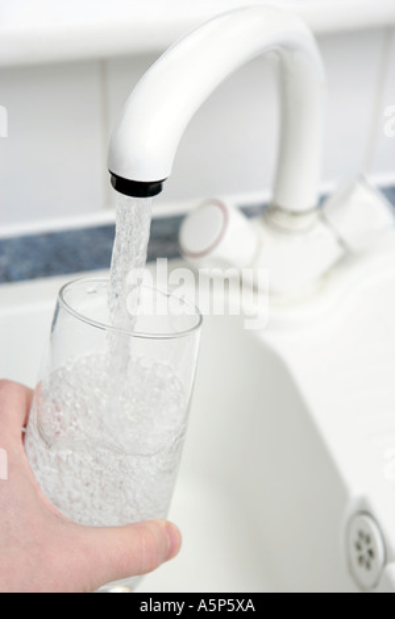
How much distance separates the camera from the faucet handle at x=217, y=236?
The depth is 32.3 in.

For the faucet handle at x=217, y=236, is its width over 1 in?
Yep.

